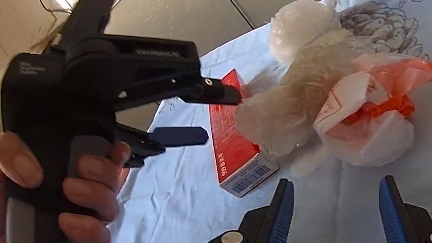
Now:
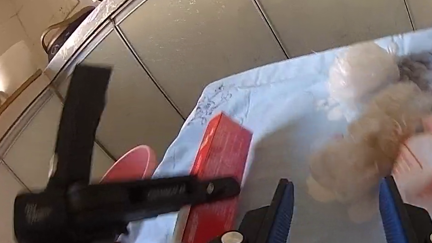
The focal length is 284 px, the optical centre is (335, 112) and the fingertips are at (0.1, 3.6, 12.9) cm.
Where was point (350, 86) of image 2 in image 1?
[286, 44]
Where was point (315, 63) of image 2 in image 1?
[267, 32]
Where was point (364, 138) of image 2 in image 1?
[288, 88]
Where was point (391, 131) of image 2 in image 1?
[317, 78]
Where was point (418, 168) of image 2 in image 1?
[337, 109]
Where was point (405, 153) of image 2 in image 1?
[329, 97]
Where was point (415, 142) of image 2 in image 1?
[340, 85]
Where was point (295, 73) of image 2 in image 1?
[251, 45]
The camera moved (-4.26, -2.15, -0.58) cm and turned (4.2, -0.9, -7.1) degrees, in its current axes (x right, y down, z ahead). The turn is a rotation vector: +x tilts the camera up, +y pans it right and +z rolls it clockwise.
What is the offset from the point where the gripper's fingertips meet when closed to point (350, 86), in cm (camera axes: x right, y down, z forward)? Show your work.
Same point in image 1: (286, 44)
Lens distortion: small
Without the rotation = (286, 44) rotated by (-4.2, 0.9, 7.1) degrees = (299, 61)
Shift in x = 299 - 350 = -51 px
Pixels from centre = 299 - 335 = -36 px
Depth = (focal length · move right - pixels from centre · move ahead) / shift = (284 · (-4.26) - (-36) · (-0.58)) / (-51) = (-1209.84 - 20.88) / (-51) = -1230.72 / (-51) = 24.1 cm
Right of the camera = (x - centre x) · depth / focal length = (350 - 335) · 24.1 / 284 = 1.3 cm
Down from the camera = (y - centre y) · depth / focal length = (86 - 112) · 24.1 / 284 = -2.2 cm
Offset = (right, down, depth) - fingertips = (1.3, -2.2, 24.1) - (0.1, 3.6, 12.9) = (1.2, -5.8, 11.2) cm
Between the fingers? no
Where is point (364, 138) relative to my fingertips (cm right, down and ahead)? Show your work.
Same point in image 1: (288, 88)
Lens distortion: small
Without the rotation = (288, 88) rotated by (-4.2, 0.9, 7.1) degrees = (295, 104)
Shift in x = 295 - 364 = -69 px
Pixels from centre = 295 - 335 = -40 px
Depth = (focal length · move right - pixels from centre · move ahead) / shift = (284 · (-4.26) - (-40) · (-0.58)) / (-69) = (-1209.84 - 23.2) / (-69) = -1233.04 / (-69) = 17.9 cm
Right of the camera = (x - centre x) · depth / focal length = (364 - 335) · 17.9 / 284 = 1.8 cm
Down from the camera = (y - centre y) · depth / focal length = (138 - 112) · 17.9 / 284 = 1.6 cm
Offset = (right, down, depth) - fingertips = (1.8, 1.6, 17.9) - (0.1, 3.6, 12.9) = (1.7, -2.0, 5.0) cm
Between the fingers? no
